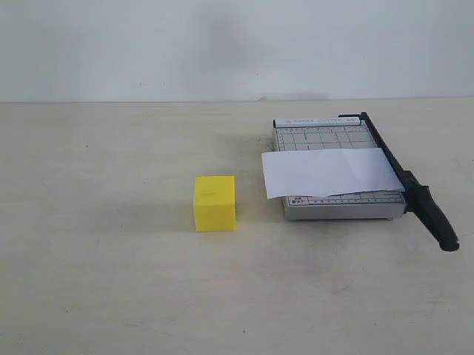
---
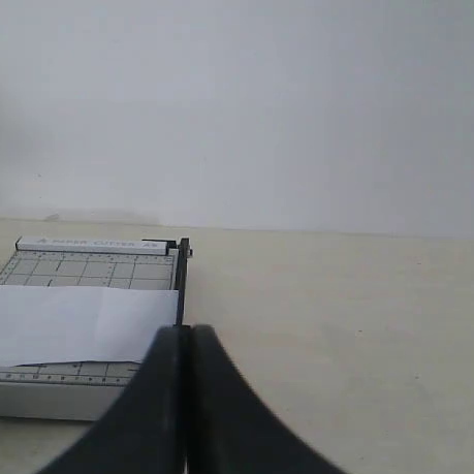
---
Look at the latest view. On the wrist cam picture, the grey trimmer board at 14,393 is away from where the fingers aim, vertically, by 17.0 centimeters down.
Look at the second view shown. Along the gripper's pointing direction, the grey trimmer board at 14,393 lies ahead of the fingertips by 21.0 centimeters.
